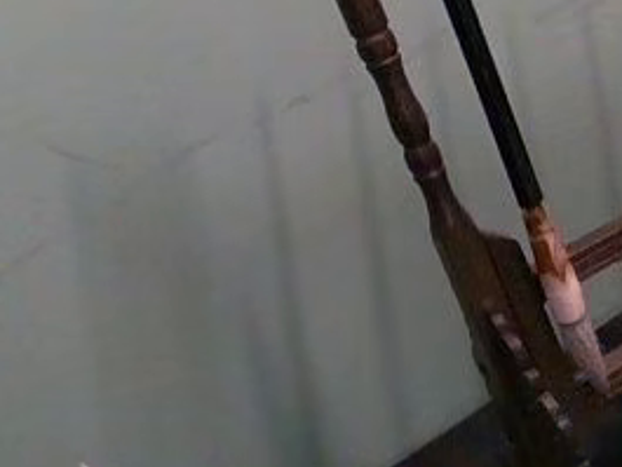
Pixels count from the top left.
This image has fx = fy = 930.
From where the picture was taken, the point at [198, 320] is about 405 millimetres away.
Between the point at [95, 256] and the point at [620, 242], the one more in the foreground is the point at [620, 242].
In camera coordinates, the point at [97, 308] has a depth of 392 millimetres.
